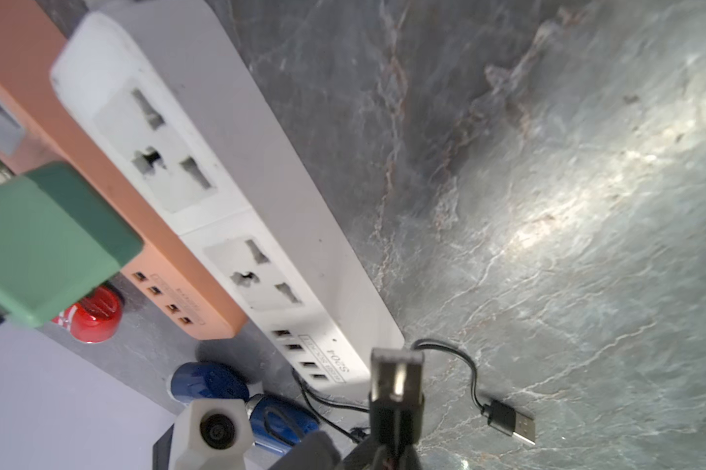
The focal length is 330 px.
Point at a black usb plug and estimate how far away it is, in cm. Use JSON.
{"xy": [506, 420], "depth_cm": 17.5}
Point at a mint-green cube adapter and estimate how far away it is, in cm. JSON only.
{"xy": [34, 242], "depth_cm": 11.6}
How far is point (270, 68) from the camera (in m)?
0.108
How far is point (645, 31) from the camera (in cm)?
7.3
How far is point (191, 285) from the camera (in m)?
0.159
